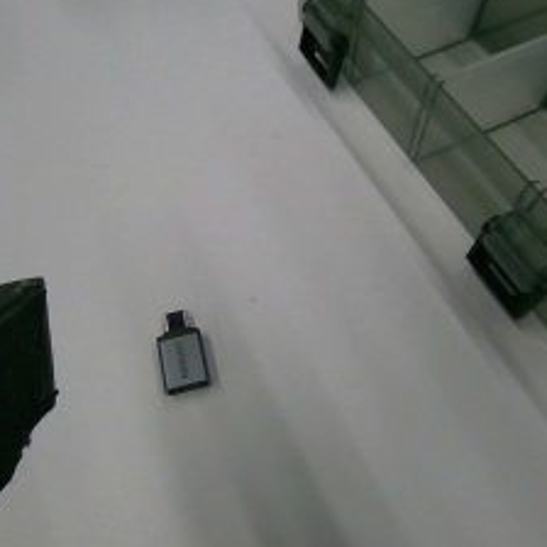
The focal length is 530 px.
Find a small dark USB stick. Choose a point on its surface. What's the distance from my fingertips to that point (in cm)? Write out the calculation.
Where the fingertips would meet: at (297, 287), depth ≈ 11.2 cm
Small dark USB stick: at (181, 355), depth ≈ 16.8 cm
Ahead = object depth - fingertip depth = 16.8 - 11.2 = 5.6 cm
Right of the fingertips ≈ -3.2 cm
Down from the fingertips ≈ 2.5 cm
Distance = √(ahead² + right² + down²) = √(5.6² + (-3.2)² + 2.5²) = 6.9 cm
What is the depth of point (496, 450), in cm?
15.5
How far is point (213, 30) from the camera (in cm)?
25.2
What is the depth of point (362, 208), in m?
0.199
